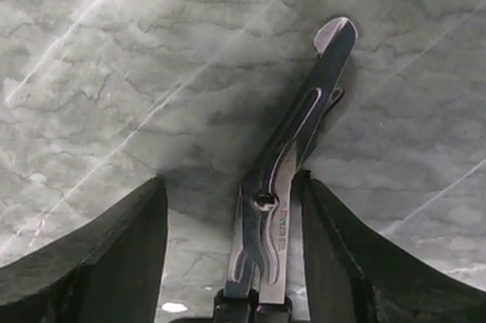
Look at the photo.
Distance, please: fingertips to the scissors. 5.6 cm
